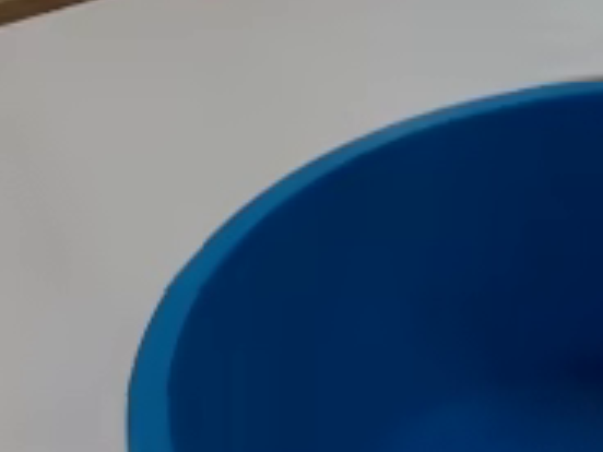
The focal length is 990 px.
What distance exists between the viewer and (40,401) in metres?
0.322

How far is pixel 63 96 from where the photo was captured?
53.4 centimetres

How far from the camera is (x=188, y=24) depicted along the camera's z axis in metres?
0.597

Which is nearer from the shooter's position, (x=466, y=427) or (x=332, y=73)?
(x=466, y=427)

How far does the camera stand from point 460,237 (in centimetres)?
23.5

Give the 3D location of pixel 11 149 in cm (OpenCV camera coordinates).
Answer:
(-14.1, -3.7, 49.0)

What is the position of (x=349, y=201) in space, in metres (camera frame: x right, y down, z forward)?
(0.010, -0.005, 0.217)

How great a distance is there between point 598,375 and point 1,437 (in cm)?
18.1

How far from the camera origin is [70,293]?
37.3cm

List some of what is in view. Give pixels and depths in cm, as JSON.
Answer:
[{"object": "bowl", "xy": [522, 394], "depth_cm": 25.2}]

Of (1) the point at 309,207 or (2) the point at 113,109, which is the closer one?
(1) the point at 309,207

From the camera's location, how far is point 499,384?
0.250 metres

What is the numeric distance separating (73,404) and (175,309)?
0.160 meters

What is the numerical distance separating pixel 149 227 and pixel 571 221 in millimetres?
209

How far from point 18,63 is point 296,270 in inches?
16.74

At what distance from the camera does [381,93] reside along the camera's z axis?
1.560 ft

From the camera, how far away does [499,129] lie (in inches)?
8.96

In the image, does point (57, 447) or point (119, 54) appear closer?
point (57, 447)
